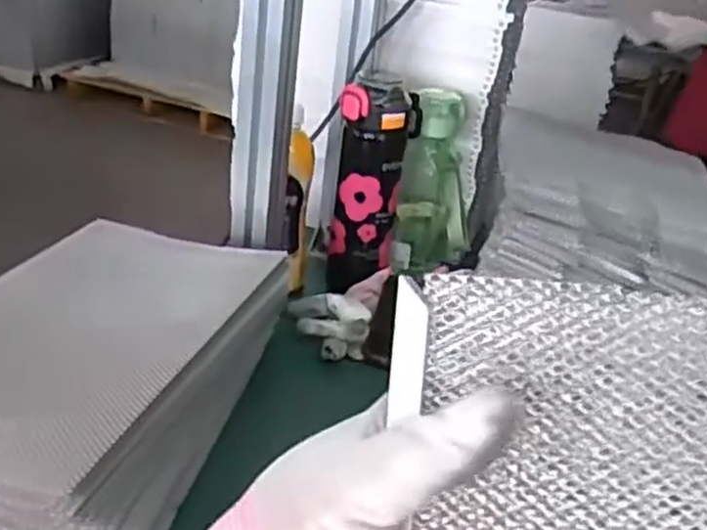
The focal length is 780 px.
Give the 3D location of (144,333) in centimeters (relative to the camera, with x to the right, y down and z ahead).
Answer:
(-17.9, 5.9, 67.4)

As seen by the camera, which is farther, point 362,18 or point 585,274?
point 362,18

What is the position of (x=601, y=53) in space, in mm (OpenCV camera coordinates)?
(831, -708, 2603)

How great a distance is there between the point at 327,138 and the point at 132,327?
411mm

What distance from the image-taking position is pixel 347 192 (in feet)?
2.87

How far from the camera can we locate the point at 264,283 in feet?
2.25

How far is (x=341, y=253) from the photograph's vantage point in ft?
3.00

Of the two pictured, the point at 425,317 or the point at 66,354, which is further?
the point at 66,354

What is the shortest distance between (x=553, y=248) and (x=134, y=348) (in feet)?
1.24

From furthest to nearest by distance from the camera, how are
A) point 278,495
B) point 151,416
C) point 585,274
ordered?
point 585,274
point 151,416
point 278,495

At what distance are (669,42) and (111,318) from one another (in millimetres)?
1585

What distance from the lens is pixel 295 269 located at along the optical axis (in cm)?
91.1

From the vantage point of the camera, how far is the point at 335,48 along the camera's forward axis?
3.080 feet

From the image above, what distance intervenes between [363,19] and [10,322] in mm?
524

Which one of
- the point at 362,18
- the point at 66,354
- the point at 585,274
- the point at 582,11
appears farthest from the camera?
the point at 582,11

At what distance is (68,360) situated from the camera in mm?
644

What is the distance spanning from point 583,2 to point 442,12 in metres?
1.89

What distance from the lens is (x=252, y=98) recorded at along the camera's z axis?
2.402ft

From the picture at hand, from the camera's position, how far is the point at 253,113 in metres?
0.74

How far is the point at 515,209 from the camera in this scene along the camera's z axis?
0.70 metres

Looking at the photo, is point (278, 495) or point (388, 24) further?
point (388, 24)

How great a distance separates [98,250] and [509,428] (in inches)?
21.10

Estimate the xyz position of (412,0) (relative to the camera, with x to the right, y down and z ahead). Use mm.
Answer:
(69, -309, 914)
